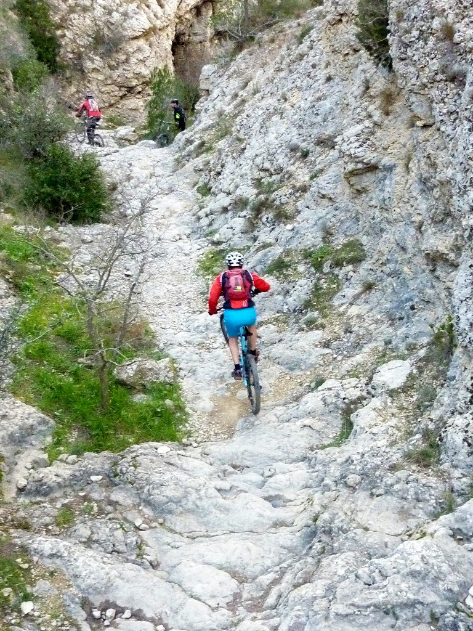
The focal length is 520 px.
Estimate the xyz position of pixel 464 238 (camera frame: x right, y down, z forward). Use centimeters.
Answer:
(221, -75, 502)

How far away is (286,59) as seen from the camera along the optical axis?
1266 cm

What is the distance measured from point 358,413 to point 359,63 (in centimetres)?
730

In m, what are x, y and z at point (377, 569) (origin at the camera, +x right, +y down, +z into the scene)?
(0.93, 1.67, 3.41)

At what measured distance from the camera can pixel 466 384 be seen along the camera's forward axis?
434cm

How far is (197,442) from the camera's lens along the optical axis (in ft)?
18.9

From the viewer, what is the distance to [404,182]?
6.94 m

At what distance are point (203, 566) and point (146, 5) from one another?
83.7ft

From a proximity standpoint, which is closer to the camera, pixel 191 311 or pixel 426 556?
pixel 426 556

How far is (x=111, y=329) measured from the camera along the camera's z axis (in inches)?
293

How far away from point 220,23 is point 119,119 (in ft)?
22.3

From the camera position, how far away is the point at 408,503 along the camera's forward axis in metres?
3.96

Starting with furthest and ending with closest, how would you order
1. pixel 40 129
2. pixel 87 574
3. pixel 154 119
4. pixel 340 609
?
pixel 154 119 → pixel 40 129 → pixel 87 574 → pixel 340 609

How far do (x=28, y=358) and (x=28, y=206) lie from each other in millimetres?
4779

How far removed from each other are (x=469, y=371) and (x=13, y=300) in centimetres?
620

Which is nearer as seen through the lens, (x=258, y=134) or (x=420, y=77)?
(x=420, y=77)

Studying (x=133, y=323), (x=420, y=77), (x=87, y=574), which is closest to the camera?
(x=87, y=574)

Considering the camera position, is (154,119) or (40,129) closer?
(40,129)

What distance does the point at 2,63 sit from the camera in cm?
1577

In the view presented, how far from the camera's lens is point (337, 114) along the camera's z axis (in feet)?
31.1

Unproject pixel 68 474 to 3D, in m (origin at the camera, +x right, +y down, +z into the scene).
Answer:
(-1.59, 1.51, 4.91)

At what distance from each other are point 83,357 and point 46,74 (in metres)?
15.9

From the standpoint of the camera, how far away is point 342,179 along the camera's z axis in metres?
8.40
